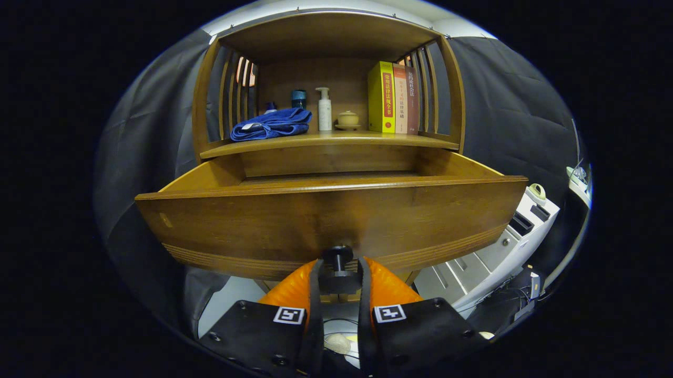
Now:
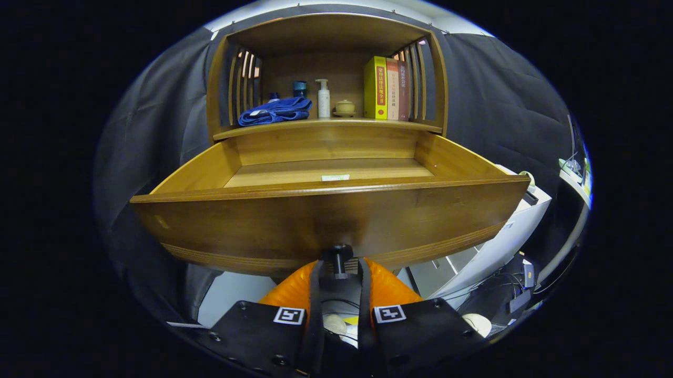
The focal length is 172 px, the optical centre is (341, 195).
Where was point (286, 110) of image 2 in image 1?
[282, 123]
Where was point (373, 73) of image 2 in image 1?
[379, 81]
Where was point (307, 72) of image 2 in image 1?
[307, 80]
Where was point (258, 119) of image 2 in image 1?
[251, 134]
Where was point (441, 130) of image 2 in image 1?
[457, 147]
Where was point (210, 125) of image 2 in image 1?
[196, 141]
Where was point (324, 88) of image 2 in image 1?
[325, 98]
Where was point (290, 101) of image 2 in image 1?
[287, 113]
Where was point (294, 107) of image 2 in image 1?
[291, 120]
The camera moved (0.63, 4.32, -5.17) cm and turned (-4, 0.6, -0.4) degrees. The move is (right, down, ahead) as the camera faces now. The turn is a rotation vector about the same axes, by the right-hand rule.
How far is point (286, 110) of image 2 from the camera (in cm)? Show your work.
Match in image 1: (282, 123)
Lens distortion: too large to triangulate
Depth by eye ≈ 38.7 cm
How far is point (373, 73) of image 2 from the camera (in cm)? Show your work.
Match in image 1: (379, 81)
Lens distortion: too large to triangulate
Depth by eye ≈ 43.2 cm
